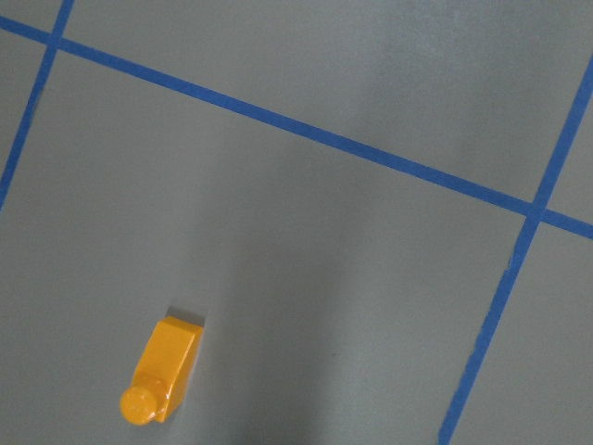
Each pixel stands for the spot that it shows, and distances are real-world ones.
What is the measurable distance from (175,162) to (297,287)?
138 millimetres

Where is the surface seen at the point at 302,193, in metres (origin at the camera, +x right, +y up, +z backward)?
(0.004, 0.021, -0.330)

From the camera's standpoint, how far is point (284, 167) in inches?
13.04

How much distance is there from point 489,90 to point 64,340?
388 millimetres

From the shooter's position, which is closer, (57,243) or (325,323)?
(325,323)

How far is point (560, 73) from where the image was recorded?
0.308m

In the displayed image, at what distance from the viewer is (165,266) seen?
0.343 metres

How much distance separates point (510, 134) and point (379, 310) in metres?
0.161

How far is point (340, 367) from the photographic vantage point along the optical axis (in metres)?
0.328

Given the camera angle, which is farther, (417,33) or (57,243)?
(57,243)

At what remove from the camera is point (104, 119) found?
0.347 metres

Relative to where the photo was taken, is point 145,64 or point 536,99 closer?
point 536,99

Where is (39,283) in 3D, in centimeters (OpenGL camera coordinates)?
(-21.4, -5.2, -35.5)

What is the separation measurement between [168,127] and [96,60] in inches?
3.23

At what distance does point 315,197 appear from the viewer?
32.9 cm

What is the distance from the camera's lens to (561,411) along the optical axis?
0.311 m

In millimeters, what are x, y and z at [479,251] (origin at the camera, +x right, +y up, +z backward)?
(134, -23, -316)

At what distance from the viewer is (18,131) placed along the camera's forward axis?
1.168 ft

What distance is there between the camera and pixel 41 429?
0.356 meters

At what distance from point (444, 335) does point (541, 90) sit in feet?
0.630

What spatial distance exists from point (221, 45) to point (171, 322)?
8.63 inches
